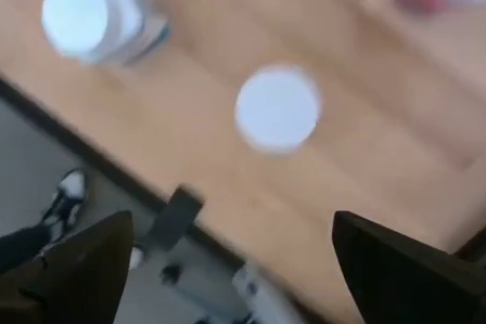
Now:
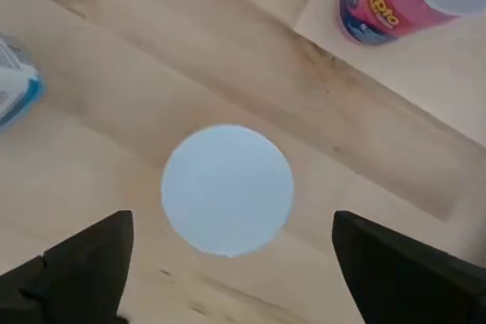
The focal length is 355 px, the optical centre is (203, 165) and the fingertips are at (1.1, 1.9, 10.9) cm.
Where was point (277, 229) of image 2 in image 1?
[303, 141]
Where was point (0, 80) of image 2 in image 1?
[148, 28]
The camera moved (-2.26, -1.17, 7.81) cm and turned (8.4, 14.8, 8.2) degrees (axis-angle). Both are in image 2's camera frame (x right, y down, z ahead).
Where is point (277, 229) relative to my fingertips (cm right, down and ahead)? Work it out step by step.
In image 1: (303, 141)
Lens distortion: small
Corrected for the turn = (303, 141) rotated by (-8.4, -14.8, -8.2) degrees = (208, 186)
Parallax in x = 208 - 277 = -69 px
Pixels from centre = 208 - 203 = 5 px
Depth = (focal length · move right - pixels from centre · move ahead) / parallax = (355 · (-2.26) - 5 · 7.81) / (-69) = (-802.3 - 39.05) / (-69) = -841.35 / (-69) = 12.2 cm
Right of the camera = (x - centre x) · depth / focal length = (277 - 203) · 12.2 / 355 = 2.5 cm
Down from the camera = (y - centre y) · depth / focal length = (229 - 165) · 12.2 / 355 = 2.2 cm
From the fingertips = (right, down, depth) - fingertips = (2.5, 2.2, 12.2) - (1.1, 1.9, 10.9) = (1.4, 0.3, 1.3) cm
Would closing now pinch that exact spot? maybe
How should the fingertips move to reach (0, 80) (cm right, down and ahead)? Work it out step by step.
In image 1: (148, 28)
Lens distortion: small
Corrected for the turn = (148, 28) rotated by (-8.4, -14.8, -8.2) degrees = (36, 93)
Parallax in x = 36 - 0 = 36 px
Pixels from centre = 36 - 203 = -167 px
Depth = (focal length · move right - pixels from centre · move ahead) / parallax = (355 · (-2.26) - (-167) · 7.81) / 36 = (-802.3 - (-1304.27)) / 36 = 501.97 / 36 = 13.9 cm
Right of the camera = (x - centre x) · depth / focal length = (0 - 203) · 13.9 / 355 = -7.9 cm
Down from the camera = (y - centre y) · depth / focal length = (80 - 165) · 13.9 / 355 = -3.3 cm
From the fingertips = (right, down, depth) - fingertips = (-7.9, -3.3, 13.9) - (1.1, 1.9, 10.9) = (-9.0, -5.2, 3.0) cm
Would closing now pinch that exact spot? no
